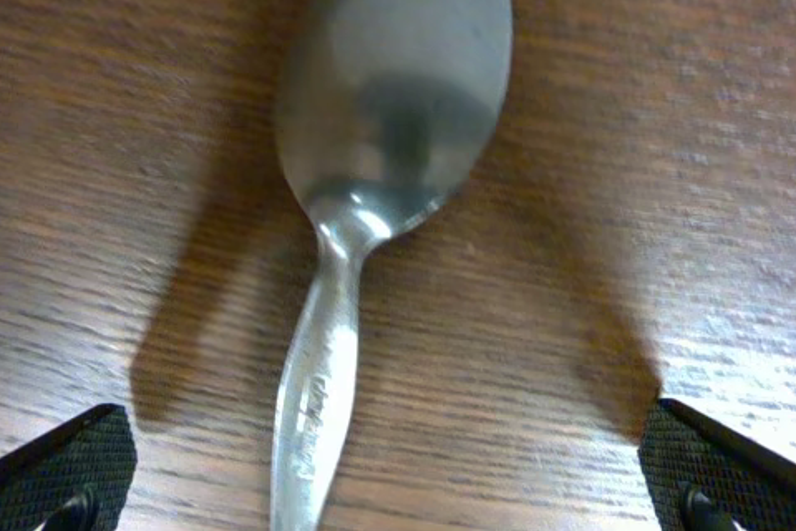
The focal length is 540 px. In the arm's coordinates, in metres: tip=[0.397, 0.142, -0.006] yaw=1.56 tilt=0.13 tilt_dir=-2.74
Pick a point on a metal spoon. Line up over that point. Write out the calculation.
Metal spoon: at (395, 78)
Going straight down, the gripper lands at: (387, 415)
Offset right in the picture ≈ 0.001 m
Offset up in the picture ≈ 0.060 m
Picture right, in the arm's axes = (cos(yaw), sin(yaw)) = (cos(1.56), sin(1.56)) = (0.011, 1.000)
Picture up, in the arm's axes = (-sin(yaw), cos(yaw)) = (-1.000, 0.011)
Move = offset right × picture right + offset up × picture up = 0.001 × (0.011, 1.000) + 0.060 × (-1.000, 0.011) = (-0.060, 0.002) m
New position = tip + move = (0.397, 0.142) + (-0.060, 0.002) = (0.337, 0.144) m
Distance to move = √((-0.060)² + 0.002²) = 0.060 m
Lined up before the move (within 0.02 m)? 0.060 ≥ 0.02, so no
